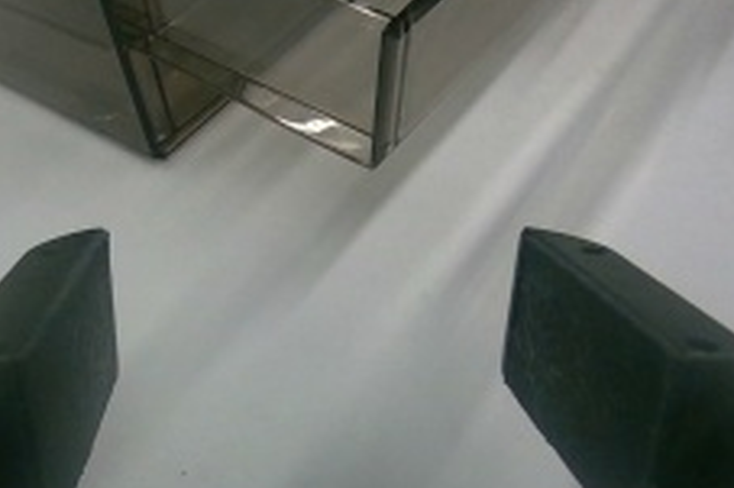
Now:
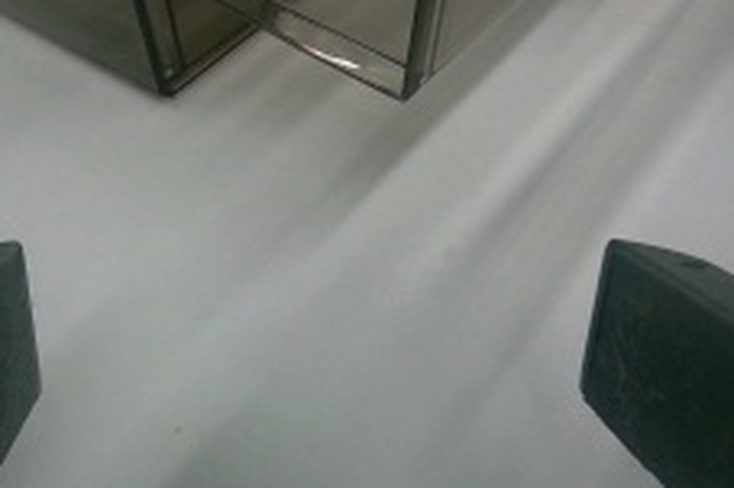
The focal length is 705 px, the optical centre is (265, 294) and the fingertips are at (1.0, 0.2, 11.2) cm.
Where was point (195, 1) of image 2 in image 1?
[175, 74]
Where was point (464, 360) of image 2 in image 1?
[439, 396]
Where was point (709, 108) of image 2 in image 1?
[657, 151]
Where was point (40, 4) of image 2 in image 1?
[38, 75]
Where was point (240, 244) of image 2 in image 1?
[233, 296]
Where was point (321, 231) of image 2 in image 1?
[308, 280]
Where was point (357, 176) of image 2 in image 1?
[337, 228]
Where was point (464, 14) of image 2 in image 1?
[422, 88]
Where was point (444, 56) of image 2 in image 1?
[407, 126]
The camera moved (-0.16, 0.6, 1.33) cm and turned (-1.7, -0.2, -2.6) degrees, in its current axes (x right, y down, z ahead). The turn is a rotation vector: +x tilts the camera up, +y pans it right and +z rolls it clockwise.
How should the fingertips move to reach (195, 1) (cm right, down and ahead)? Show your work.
Same point in image 1: (175, 74)
Lens distortion: small
With the camera's turn undone = (175, 74) rotated by (1.7, 0.2, 2.6) degrees = (187, 47)
Disparity in y = 47 - 1 = 46 px
Pixels from centre = 47 - 294 = -247 px
Depth = (focal length * move down - pixels from centre * move ahead) / disparity = (705 * 0.6 - (-247) * 1.33) / 46 = (423 - (-328.51)) / 46 = 751.51 / 46 = 16.3 cm
Right of the camera = (x - centre x) * depth / focal length = (195 - 265) * 16.3 / 705 = -1.6 cm
Down from the camera = (y - centre y) * depth / focal length = (1 - 294) * 16.3 / 705 = -6.8 cm
From the fingertips = (right, down, depth) - fingertips = (-1.6, -6.8, 16.3) - (1.0, 0.2, 11.2) = (-2.6, -7.0, 5.1) cm
Would the fingertips close on that exact spot? no
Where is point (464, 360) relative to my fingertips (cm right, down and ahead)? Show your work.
Same point in image 1: (439, 396)
Lens distortion: small
With the camera's turn undone = (439, 396) rotated by (1.7, 0.2, 2.6) degrees = (437, 383)
Disparity in x = 437 - 464 = -27 px
Pixels from centre = 437 - 265 = 172 px
Depth = (focal length * move right - pixels from centre * move ahead) / disparity = (705 * (-0.16) - 172 * 1.33) / (-27) = (-112.8 - 228.76) / (-27) = -341.56 / (-27) = 12.7 cm
Right of the camera = (x - centre x) * depth / focal length = (464 - 265) * 12.7 / 705 = 3.6 cm
Down from the camera = (y - centre y) * depth / focal length = (360 - 294) * 12.7 / 705 = 1.2 cm
From the fingertips = (right, down, depth) - fingertips = (3.6, 1.2, 12.7) - (1.0, 0.2, 11.2) = (2.6, 1.0, 1.5) cm
Would the fingertips close on that exact spot? maybe
